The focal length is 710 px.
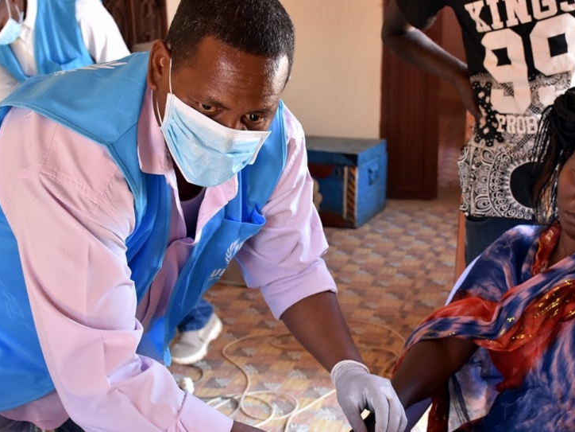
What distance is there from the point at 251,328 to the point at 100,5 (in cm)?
129

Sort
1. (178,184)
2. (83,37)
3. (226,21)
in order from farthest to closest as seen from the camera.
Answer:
(83,37) > (178,184) > (226,21)

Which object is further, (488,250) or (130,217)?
(488,250)

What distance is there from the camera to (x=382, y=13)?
13.8 feet

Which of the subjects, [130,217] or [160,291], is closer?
[130,217]

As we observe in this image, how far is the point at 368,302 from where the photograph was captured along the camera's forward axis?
9.84 ft

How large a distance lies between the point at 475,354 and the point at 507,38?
0.66 metres

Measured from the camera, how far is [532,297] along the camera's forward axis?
1.23m

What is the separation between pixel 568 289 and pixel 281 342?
1574 mm

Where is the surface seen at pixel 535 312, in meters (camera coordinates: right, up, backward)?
(0.43, -0.17, -1.23)

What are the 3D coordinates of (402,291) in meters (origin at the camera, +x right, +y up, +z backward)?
(0.50, -0.33, -3.12)

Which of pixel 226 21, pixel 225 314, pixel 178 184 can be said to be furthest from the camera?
pixel 225 314

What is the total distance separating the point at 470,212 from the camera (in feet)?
5.53

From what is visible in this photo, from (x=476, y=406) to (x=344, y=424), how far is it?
2.71 ft

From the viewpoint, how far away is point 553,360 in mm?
1205

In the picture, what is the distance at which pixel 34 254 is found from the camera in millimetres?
883

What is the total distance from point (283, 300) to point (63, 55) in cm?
137

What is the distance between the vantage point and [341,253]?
3656mm

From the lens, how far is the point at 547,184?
1.38m

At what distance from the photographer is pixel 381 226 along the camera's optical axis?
4.11 metres

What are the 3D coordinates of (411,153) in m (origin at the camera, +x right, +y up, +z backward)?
(0.78, 0.39, -4.46)

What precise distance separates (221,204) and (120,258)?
0.74 ft
